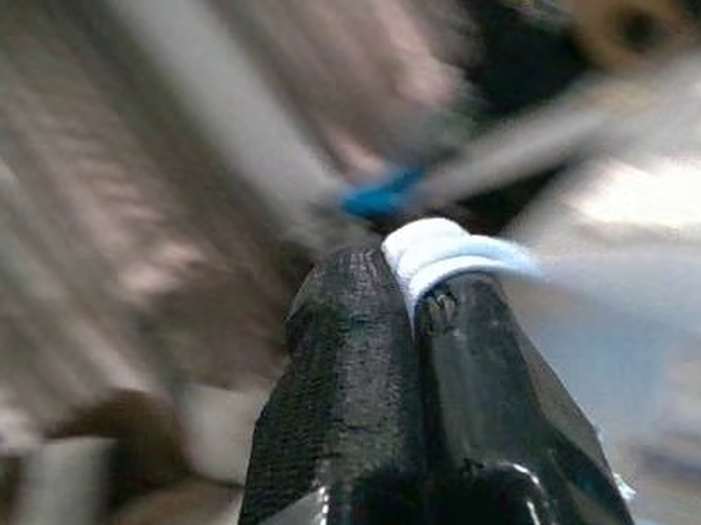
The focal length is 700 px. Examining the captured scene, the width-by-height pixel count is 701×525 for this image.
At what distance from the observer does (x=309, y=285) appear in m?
0.088

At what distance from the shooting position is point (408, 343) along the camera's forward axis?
73mm

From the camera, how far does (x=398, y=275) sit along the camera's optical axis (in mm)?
87

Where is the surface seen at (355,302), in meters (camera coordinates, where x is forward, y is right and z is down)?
(0.078, 0.001, 0.004)

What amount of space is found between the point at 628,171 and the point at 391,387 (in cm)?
92.6

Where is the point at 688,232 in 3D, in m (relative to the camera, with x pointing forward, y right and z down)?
(0.699, 0.342, -0.030)

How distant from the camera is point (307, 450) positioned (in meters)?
0.060

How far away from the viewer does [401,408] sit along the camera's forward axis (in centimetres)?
6.4

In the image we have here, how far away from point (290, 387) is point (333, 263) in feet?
0.079

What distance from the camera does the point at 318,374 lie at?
6.8 centimetres

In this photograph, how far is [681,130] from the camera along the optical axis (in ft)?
3.072

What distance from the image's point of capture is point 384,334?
0.073 meters

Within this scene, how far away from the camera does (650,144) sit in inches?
37.87

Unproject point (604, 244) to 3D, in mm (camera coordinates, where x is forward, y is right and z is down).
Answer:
(806, 296, -21)
